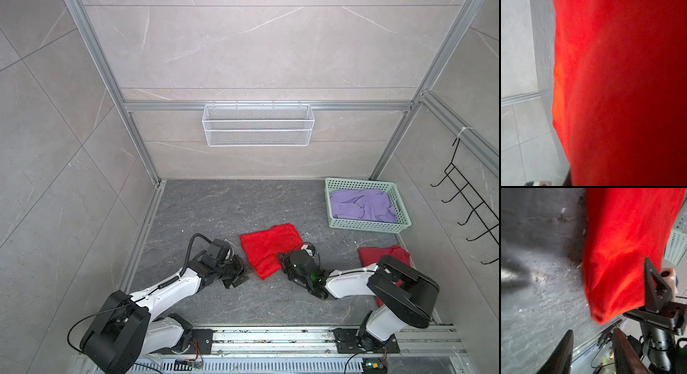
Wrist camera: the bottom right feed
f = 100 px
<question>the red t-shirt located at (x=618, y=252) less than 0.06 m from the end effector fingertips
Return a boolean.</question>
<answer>false</answer>
